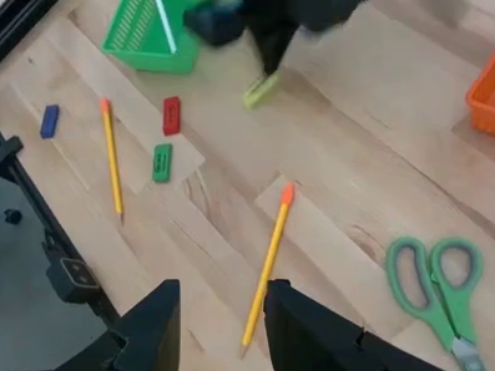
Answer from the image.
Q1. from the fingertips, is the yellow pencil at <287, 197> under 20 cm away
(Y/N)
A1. N

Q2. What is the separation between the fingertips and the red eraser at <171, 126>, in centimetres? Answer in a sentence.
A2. Measured from the fingertips, the red eraser at <171, 126> is 41.7 cm away.

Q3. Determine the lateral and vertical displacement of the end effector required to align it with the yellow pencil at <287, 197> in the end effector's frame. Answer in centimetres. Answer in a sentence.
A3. It's 9.1 cm right and 6.4 cm down in the gripper's frame.

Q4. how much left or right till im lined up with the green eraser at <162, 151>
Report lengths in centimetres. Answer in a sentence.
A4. The TCP must translate sideways to align with the green eraser at <162, 151>, by 4.4 cm left.

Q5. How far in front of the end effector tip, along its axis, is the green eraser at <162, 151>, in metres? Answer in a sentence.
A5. In the gripper's forward direction, the gap from the tips to the green eraser at <162, 151> measures 0.401 m.

